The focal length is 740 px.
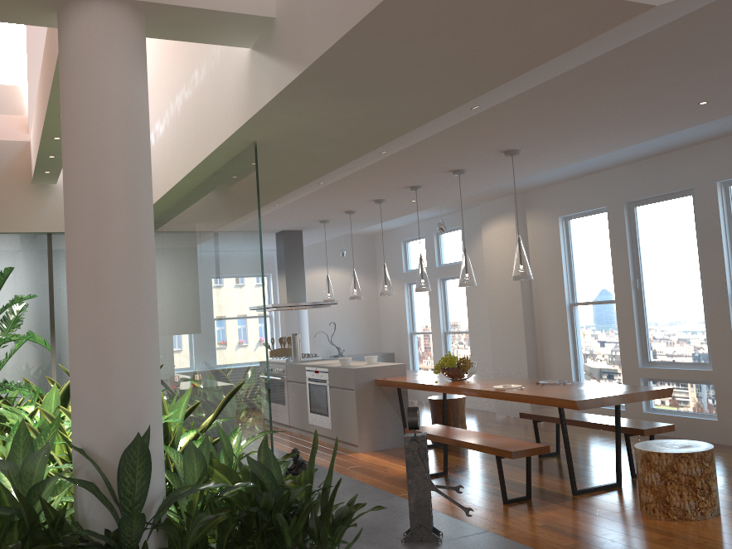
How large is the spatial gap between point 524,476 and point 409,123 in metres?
3.41

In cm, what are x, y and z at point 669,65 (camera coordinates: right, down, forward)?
(157, -108, 382)

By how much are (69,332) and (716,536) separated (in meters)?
3.59

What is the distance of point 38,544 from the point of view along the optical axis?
2506 mm

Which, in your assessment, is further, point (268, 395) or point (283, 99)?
point (268, 395)

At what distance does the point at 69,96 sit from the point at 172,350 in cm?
325

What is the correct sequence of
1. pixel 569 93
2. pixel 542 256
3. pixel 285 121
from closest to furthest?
1. pixel 285 121
2. pixel 569 93
3. pixel 542 256

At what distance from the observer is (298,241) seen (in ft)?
31.4

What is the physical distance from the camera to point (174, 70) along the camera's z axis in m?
4.66

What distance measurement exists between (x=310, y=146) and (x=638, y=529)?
2.91 meters

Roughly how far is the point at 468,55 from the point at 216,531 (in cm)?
210

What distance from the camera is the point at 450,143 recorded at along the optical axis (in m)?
5.22

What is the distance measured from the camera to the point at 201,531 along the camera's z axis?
2.66m

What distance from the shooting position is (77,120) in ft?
8.75

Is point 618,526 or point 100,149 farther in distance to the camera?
point 618,526

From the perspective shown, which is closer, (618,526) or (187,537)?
(187,537)

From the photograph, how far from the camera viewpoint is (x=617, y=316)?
7.72 m

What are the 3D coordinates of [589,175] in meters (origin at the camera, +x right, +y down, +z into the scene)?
(2.42, -1.07, 7.99)

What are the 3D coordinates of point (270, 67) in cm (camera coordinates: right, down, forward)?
(-40, -87, 307)

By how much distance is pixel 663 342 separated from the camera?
23.9 feet

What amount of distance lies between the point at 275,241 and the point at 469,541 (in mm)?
8043

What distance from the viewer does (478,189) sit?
7.32 meters

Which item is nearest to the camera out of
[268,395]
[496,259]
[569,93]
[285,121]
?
[285,121]
